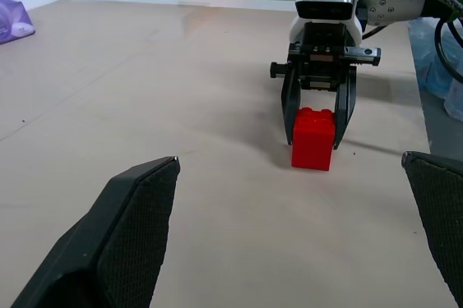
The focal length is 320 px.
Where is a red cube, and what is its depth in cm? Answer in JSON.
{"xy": [315, 127], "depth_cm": 24.1}
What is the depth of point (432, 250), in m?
0.084
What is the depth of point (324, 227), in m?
0.217
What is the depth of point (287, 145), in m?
0.289
